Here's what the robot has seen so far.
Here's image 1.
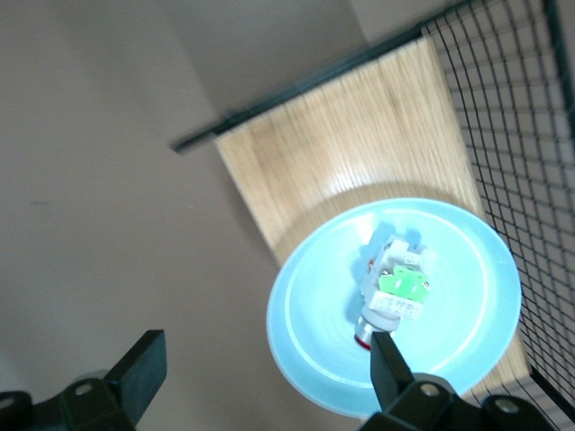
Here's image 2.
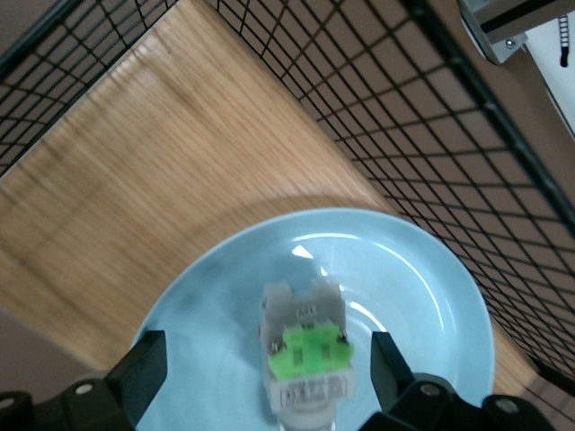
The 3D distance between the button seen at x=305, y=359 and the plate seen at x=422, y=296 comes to 0.077 m.
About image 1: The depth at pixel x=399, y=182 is 0.244 m.
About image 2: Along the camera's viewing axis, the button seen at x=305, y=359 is 0.143 m out.
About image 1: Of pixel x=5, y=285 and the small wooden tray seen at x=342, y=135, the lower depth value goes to the small wooden tray seen at x=342, y=135.
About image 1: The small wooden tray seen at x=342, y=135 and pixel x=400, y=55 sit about 0.060 m from each other.
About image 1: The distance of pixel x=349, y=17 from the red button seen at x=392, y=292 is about 0.279 m.
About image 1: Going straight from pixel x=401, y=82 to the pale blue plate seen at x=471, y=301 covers 0.172 m.
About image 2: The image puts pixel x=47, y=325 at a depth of 0.150 m.
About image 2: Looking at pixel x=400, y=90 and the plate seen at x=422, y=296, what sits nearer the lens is pixel x=400, y=90.
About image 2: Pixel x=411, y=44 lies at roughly 0.079 m from the camera.
